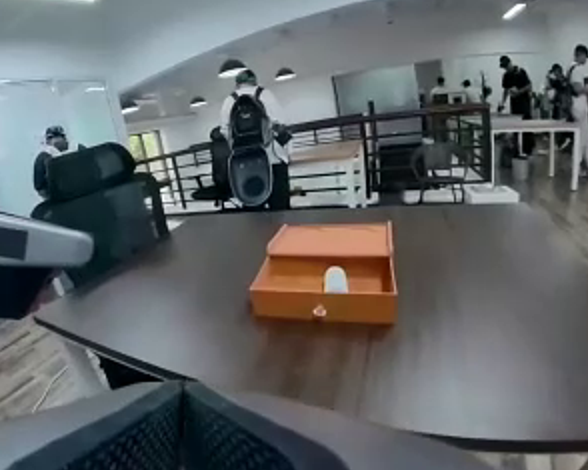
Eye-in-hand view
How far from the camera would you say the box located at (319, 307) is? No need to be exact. around 0.52 m
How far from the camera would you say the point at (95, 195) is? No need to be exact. around 0.92 m
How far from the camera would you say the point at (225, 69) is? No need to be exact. around 4.58 m
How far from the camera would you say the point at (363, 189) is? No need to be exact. around 3.37 m
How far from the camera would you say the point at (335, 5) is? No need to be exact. around 2.96 m
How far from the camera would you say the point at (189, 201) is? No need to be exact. around 4.07 m
